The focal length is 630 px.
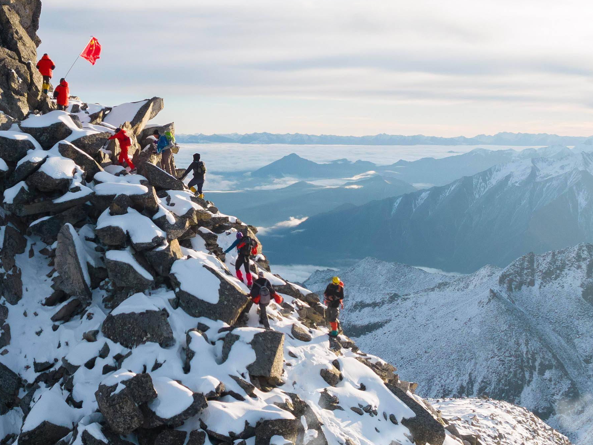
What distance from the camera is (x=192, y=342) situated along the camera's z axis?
78.3 feet

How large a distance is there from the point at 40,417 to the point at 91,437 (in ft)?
9.01

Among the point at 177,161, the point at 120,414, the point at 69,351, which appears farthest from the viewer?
the point at 177,161

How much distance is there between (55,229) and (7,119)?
8.00 meters

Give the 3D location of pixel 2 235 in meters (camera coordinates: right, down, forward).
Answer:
(-13.78, 0.61, 27.52)

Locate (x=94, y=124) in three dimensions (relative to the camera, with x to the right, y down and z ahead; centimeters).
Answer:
(-1209, -579, 3545)

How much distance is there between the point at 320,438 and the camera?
23194 millimetres

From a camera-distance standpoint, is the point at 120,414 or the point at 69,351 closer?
the point at 120,414

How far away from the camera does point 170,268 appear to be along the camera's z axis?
2644cm

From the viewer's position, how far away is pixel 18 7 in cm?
3921

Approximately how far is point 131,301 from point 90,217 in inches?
228

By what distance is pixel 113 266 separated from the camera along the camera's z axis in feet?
84.3

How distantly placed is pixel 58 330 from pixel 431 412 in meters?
17.7

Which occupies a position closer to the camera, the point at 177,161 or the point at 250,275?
the point at 250,275

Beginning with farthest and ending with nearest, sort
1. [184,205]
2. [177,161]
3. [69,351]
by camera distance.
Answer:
[177,161] → [184,205] → [69,351]

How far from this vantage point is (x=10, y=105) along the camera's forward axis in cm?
3393

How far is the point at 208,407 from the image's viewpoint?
2177 centimetres

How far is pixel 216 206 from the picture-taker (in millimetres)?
36615

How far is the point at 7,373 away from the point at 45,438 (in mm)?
4392

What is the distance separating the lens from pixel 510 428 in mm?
65476

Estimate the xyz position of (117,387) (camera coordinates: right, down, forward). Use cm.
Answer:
(-618, 557, 2083)

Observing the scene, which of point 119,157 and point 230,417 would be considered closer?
point 230,417

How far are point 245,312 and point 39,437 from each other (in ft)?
31.3
